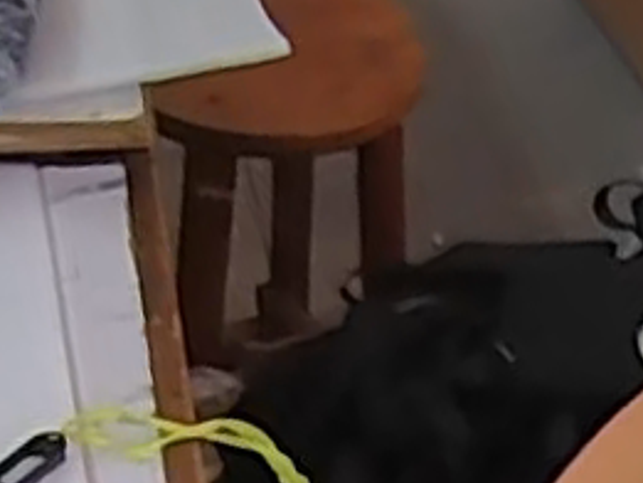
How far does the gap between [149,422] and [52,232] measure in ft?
0.505

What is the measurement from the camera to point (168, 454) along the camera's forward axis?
71.0 cm

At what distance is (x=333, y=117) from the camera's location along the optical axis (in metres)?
1.233

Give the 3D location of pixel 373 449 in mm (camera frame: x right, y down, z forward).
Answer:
(30, 122, 904)

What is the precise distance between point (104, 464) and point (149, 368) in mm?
74

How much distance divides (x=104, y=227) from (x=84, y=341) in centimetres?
9.1

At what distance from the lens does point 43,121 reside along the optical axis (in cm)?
83.5

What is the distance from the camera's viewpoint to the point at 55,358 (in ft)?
2.555

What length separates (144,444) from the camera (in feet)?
2.328

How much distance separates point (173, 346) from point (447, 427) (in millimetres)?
205

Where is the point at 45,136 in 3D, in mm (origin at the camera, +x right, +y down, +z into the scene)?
(-151, -58, 842)

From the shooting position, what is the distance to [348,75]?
1.233 meters

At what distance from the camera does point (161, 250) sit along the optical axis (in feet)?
2.731

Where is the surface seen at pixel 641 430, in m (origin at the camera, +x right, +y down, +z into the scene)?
(0.084, 0.049, 0.402)

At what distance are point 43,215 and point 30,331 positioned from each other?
0.079 m

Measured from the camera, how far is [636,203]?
1.065 meters

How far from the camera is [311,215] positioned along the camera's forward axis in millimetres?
1692
